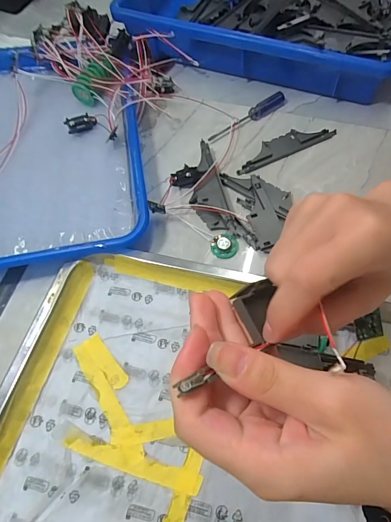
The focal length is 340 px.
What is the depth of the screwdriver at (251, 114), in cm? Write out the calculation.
Opposite edges: (209, 142), (284, 95)
Real size parallel to the image plane ≈ 11.3 cm
Size in pixels = √((284 - 209)² + (142 - 95)²) = 89 px
Depth = focal length · real size / size in pixels = 340 · 11.3 / 89 = 43.2 cm
